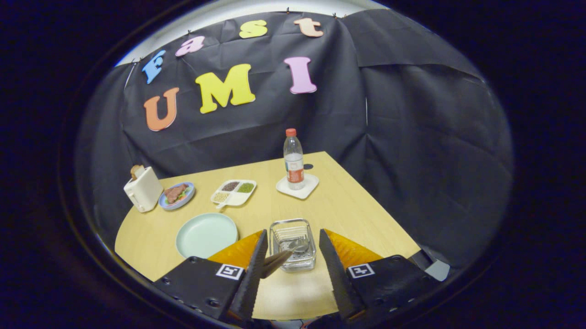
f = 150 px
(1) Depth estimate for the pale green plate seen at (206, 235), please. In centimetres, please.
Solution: 32.0 centimetres.
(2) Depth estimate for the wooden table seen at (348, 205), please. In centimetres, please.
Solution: 42.0 centimetres.
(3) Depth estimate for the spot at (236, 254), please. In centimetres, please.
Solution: 8.5 centimetres.
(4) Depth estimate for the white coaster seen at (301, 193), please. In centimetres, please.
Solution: 50.2 centimetres.
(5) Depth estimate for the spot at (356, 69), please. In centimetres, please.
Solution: 71.4 centimetres.
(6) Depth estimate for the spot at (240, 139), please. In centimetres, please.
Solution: 84.9 centimetres.
